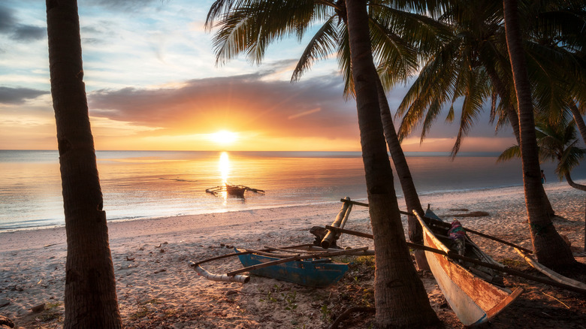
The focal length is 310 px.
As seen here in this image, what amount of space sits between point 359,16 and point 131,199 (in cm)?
2566

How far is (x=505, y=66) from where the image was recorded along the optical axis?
932 centimetres

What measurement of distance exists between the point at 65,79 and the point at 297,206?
19.2 meters

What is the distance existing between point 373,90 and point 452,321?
3348 mm

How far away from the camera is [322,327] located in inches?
184

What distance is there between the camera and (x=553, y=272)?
4793mm

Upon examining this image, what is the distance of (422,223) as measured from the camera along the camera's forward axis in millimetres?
6648

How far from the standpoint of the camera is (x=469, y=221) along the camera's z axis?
1359 cm

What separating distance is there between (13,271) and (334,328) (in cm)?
895

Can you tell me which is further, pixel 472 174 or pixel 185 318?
pixel 472 174

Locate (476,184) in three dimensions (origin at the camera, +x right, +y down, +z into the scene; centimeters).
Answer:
(2190, 237, 3741)

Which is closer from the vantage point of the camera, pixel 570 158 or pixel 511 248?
pixel 511 248

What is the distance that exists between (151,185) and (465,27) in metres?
33.3

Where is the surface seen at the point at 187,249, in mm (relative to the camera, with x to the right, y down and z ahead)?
(-3420, 2763, 10164)

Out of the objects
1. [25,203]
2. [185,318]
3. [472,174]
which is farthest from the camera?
[472,174]

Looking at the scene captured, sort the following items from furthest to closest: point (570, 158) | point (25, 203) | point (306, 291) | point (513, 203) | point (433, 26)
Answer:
1. point (25, 203)
2. point (513, 203)
3. point (570, 158)
4. point (433, 26)
5. point (306, 291)

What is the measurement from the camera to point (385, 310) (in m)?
4.00

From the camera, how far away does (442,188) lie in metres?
33.4

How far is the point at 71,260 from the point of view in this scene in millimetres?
3459

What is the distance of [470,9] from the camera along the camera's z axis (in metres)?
6.95

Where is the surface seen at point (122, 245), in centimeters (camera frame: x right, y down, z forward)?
(-613, 290, 1125)

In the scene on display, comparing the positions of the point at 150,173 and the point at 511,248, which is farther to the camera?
the point at 150,173

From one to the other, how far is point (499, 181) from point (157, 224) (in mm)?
41372
